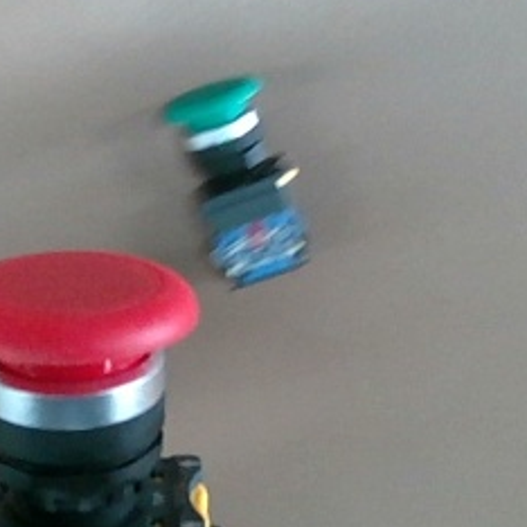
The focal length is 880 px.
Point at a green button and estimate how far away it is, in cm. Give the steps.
Position in the image: (239, 181)
Edge pixels: (211, 85), (274, 275)
Apparent size = sqrt((274 - 211)**2 + (275 - 85)**2) = 200 px
Real size ~ 8.0 cm
Distance = focal length * real size / apparent size = 880 * 8.0 / 200 = 35.2 cm
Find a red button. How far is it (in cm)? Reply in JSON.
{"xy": [68, 309], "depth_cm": 12.8}
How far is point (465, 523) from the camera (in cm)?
41.7
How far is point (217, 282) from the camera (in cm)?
38.4
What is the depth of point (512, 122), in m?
0.36
